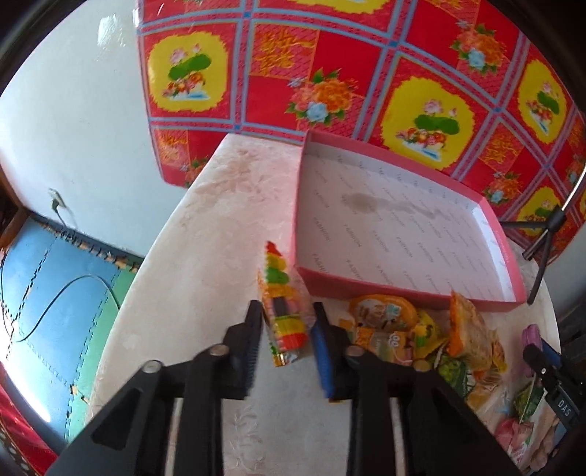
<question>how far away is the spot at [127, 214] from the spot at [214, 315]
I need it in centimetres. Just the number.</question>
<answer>47.9</answer>
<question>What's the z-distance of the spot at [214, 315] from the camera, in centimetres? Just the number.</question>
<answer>12.3</answer>
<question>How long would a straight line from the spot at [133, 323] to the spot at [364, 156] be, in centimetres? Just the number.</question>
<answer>26.3</answer>
